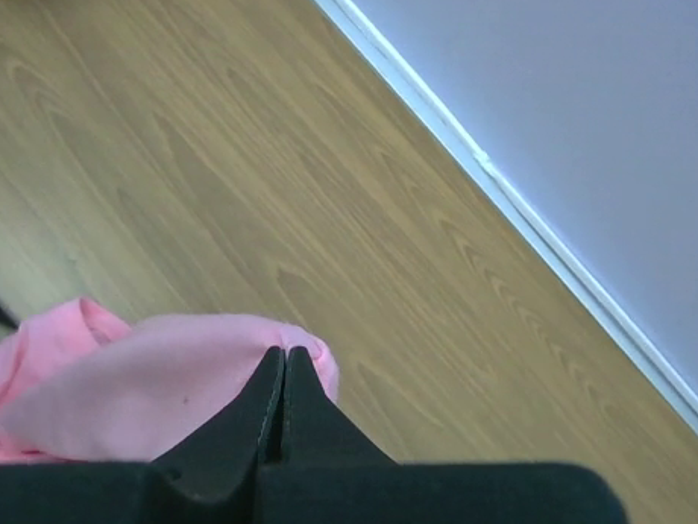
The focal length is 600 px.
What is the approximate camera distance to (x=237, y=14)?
2.072 ft

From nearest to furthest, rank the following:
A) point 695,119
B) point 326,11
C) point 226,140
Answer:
point 695,119, point 226,140, point 326,11

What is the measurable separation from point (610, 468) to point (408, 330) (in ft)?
0.757

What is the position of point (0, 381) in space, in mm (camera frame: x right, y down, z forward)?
(-238, 82, 391)

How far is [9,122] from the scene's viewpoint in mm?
505

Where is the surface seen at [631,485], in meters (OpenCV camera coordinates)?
(0.264, 0.209, 0.567)

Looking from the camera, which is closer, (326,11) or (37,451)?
(37,451)

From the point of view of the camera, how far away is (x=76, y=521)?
3.1cm

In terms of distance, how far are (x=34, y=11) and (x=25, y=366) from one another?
1.174ft

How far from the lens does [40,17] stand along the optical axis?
21.82 inches

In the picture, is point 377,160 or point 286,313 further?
point 377,160

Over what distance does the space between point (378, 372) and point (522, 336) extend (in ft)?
0.521

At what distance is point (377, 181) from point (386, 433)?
0.247 meters

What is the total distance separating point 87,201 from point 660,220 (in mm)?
517

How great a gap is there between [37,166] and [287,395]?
1.570 feet

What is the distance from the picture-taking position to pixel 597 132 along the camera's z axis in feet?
1.875

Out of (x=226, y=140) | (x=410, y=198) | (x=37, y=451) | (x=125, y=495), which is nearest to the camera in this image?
(x=125, y=495)

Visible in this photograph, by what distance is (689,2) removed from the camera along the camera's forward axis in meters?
0.466

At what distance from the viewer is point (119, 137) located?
53.3cm

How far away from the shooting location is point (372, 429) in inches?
19.89

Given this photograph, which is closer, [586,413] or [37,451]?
[37,451]

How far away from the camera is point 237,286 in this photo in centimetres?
51.5

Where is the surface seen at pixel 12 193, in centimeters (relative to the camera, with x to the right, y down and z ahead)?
(-28.0, -5.7, 48.2)
